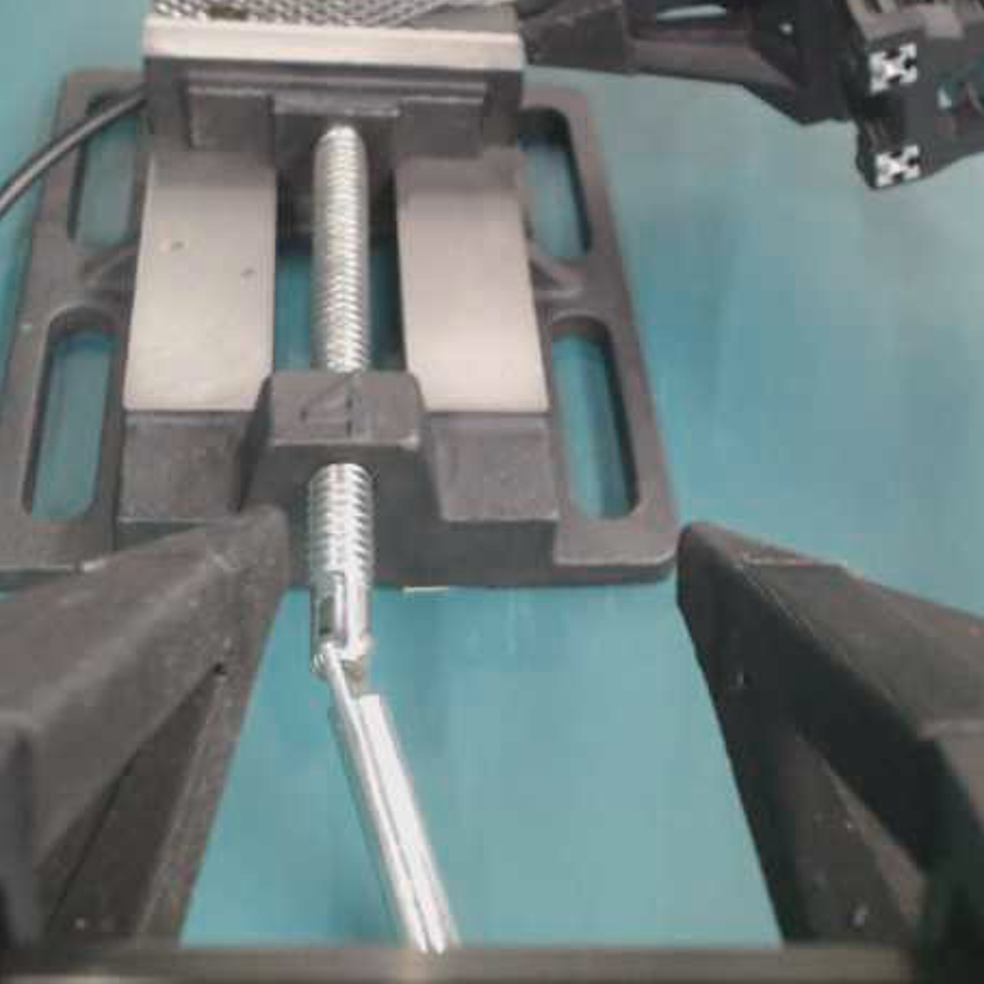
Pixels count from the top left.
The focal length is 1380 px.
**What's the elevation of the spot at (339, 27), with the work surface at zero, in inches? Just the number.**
2.2

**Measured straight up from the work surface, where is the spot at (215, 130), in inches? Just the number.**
1.4

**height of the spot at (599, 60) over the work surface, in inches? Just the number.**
2.0

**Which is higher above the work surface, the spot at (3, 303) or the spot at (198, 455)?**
spot at (198, 455)

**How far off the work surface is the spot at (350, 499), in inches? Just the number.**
1.8

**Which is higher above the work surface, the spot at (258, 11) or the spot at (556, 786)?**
spot at (258, 11)

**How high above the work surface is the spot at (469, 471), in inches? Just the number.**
1.1

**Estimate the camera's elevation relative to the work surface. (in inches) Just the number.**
10.9

